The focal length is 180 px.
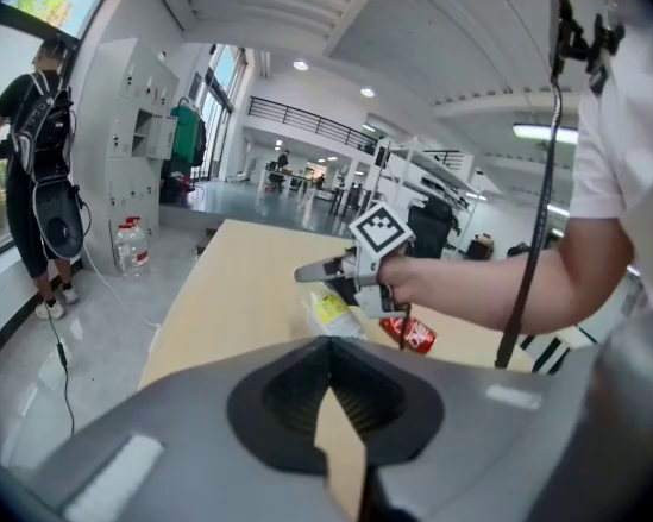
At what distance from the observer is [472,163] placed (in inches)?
102.03

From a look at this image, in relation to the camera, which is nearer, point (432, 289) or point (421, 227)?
point (432, 289)

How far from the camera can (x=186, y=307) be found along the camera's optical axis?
0.941 feet

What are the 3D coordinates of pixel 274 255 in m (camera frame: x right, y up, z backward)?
(-0.178, 0.020, -0.595)

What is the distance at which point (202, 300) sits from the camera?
1.050 feet

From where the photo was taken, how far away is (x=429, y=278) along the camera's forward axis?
0.230m

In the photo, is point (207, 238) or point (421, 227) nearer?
point (421, 227)

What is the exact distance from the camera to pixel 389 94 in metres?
1.857

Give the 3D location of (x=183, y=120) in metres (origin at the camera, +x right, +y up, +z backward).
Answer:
(-1.838, 1.782, -1.531)

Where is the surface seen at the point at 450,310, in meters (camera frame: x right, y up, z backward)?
(0.176, -0.073, -0.225)

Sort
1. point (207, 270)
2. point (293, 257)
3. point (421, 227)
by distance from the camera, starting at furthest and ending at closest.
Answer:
point (421, 227) > point (293, 257) > point (207, 270)

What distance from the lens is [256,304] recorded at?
1.204 ft

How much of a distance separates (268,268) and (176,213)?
2264mm

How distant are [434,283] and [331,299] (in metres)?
0.156

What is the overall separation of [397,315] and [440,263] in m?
0.099

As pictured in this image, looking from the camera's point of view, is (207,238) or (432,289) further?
(207,238)

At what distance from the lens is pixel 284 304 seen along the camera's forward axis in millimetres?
395

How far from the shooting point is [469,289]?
202mm

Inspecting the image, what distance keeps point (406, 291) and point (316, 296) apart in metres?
0.137

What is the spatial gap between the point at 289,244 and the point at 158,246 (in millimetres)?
1834

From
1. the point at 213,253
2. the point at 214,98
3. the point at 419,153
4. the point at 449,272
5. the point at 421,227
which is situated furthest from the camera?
the point at 214,98

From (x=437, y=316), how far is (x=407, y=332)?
0.253m

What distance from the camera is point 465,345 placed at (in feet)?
1.367
